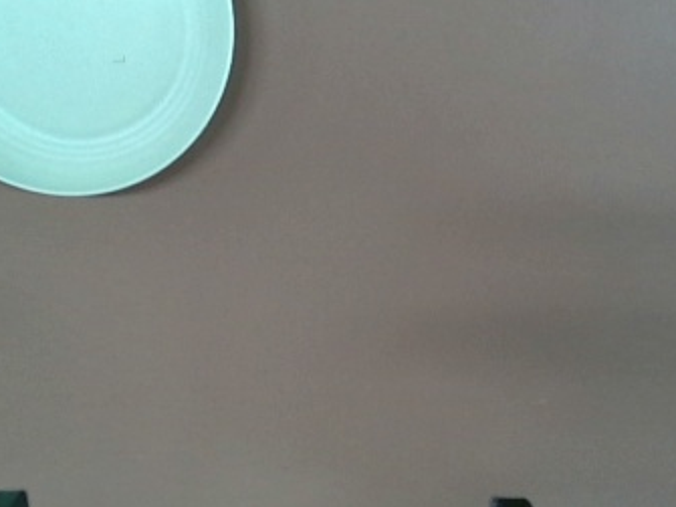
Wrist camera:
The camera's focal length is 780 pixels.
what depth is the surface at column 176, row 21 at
Maybe 51.5 cm.
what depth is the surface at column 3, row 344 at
Maybe 57.7 cm.
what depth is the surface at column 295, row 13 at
Maybe 51.9 cm.
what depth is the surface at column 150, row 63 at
Maybe 52.1 cm.
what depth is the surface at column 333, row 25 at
Maybe 52.2 cm.
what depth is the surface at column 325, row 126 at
Maybe 53.9 cm.
